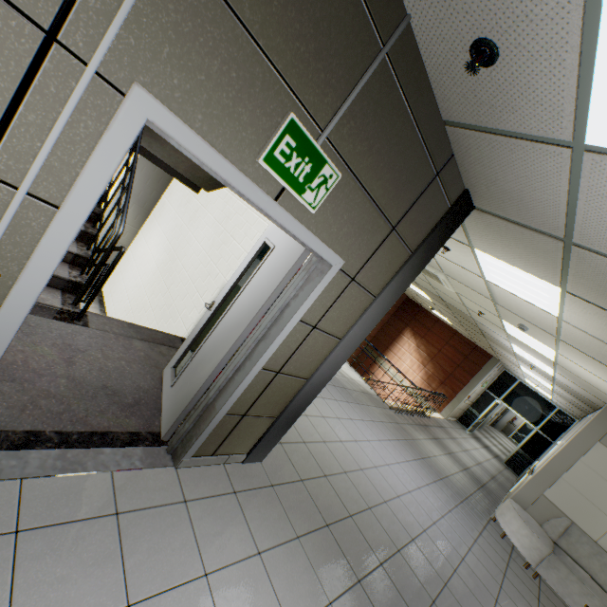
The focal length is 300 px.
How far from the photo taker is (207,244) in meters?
5.05

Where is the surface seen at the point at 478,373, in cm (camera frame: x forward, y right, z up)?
(1269, 732, -291)

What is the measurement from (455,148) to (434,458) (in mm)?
7380

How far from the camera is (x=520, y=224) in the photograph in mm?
2502

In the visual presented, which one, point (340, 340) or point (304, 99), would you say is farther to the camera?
point (340, 340)

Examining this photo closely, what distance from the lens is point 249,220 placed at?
4.52 meters

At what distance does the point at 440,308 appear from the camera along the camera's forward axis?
10.8m

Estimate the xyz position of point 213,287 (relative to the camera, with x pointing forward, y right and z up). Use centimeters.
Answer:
(451, -133, 23)

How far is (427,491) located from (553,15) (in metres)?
6.30

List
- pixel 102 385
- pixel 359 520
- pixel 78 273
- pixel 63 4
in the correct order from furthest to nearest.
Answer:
pixel 359 520 > pixel 78 273 > pixel 102 385 > pixel 63 4

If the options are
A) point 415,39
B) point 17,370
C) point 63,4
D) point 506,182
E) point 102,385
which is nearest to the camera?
point 63,4

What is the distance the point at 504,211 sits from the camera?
8.13 ft

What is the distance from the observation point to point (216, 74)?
4.03 feet

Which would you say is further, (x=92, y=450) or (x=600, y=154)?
(x=92, y=450)

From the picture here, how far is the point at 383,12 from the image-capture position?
1.45m

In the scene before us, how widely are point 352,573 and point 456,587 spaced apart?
1.87 m

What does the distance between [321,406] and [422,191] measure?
4239 millimetres

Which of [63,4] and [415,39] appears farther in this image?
[415,39]

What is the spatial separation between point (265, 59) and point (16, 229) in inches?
47.6

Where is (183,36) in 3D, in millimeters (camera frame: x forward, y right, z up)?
(1115, -441, 981)

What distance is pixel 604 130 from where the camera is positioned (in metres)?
1.34

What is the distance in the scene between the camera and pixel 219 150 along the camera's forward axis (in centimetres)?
139

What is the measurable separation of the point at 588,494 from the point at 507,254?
5.95 meters
